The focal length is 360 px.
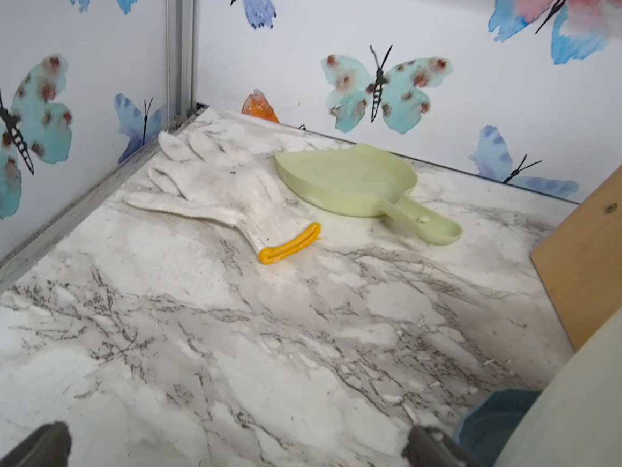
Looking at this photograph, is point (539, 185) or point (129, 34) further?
point (539, 185)

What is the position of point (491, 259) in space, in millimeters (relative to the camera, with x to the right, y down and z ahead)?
(159, 23, 374)

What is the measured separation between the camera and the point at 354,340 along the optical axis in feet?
0.851

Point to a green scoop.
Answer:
[358, 184]

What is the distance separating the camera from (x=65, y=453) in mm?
86

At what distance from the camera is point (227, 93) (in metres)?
0.516

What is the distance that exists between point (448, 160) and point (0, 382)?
0.543 meters

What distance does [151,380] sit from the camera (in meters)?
0.194

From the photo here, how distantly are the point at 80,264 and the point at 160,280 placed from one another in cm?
6.1

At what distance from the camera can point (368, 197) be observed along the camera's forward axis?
0.347m

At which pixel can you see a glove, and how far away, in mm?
(218, 190), 319 mm

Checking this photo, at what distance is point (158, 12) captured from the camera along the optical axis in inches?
16.13

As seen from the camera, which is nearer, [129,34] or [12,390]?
[12,390]

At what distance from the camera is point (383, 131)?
0.531m

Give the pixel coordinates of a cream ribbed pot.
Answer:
(608, 412)

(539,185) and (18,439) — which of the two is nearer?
(18,439)

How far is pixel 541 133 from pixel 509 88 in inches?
2.79

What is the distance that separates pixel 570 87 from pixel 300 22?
1.042ft

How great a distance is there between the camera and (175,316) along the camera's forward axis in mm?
230

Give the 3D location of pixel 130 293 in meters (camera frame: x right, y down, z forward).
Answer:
(-0.127, 0.039, 0.232)
